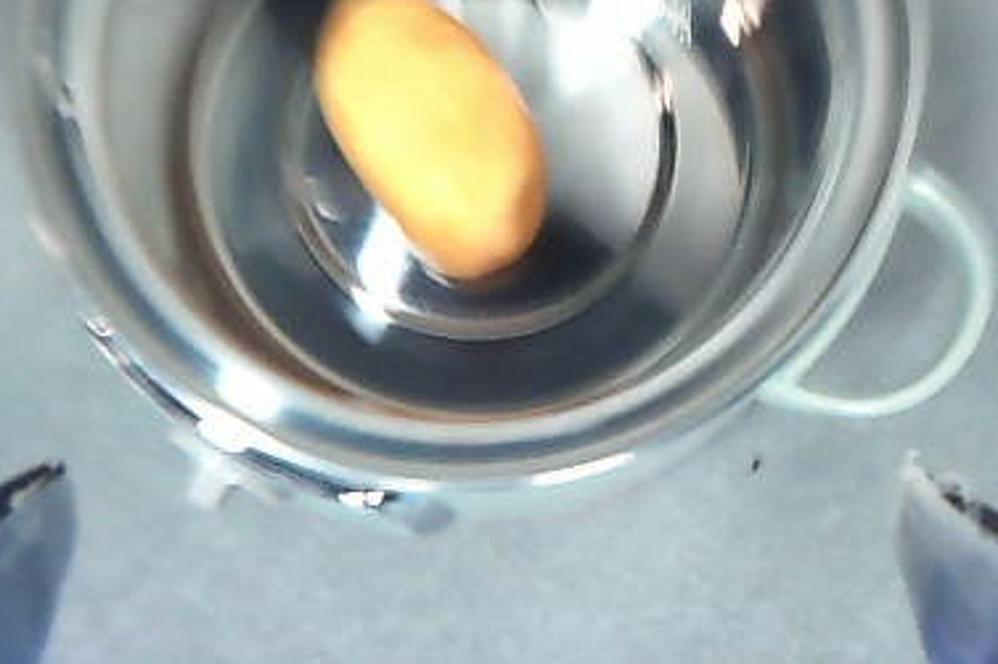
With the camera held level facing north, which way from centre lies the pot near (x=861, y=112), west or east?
east
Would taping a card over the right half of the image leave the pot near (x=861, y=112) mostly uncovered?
no
